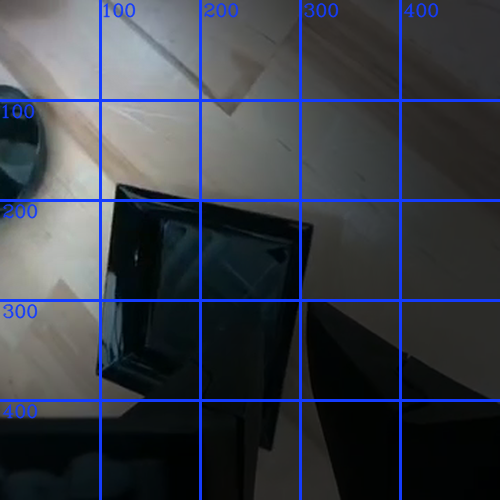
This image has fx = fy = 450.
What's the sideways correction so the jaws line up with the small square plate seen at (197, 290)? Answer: left 2.7 cm
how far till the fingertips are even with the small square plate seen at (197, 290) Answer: about 3.2 cm
